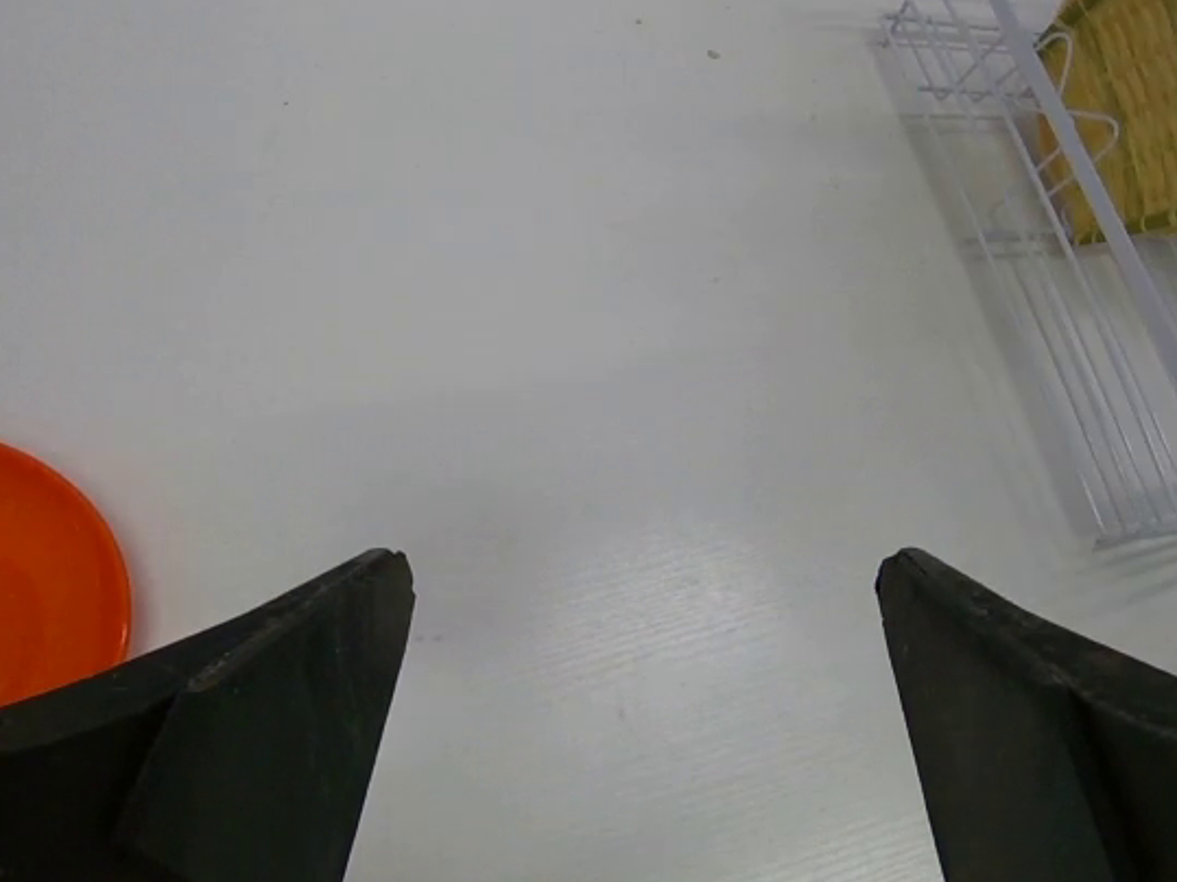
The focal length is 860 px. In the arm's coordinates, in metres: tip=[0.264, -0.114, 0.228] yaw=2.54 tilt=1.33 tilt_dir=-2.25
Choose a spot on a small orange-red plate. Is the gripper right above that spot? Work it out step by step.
Small orange-red plate: pixel (49, 562)
Where the gripper would land: (490, 725)
Gap right in the picture ≈ -0.161 m
Gap up in the picture ≈ 0.047 m
Picture right, in the arm's axes = (cos(yaw), sin(yaw)) = (cos(2.54), sin(2.54)) = (-0.824, 0.566)
Picture up, in the arm's axes = (-sin(yaw), cos(yaw)) = (-0.566, -0.824)
Move = gap right × picture right + gap up × picture up = -0.161 × (-0.824, 0.566) + 0.047 × (-0.566, -0.824) = (0.106, -0.130) m
Target = tip + move = (0.264, -0.114) + (0.106, -0.130) = (0.370, -0.244) m
Distance to move = √(0.106² + (-0.130)²) = 0.168 m
Lined up (within 0.02 m)? 0.168 ≥ 0.02, so no
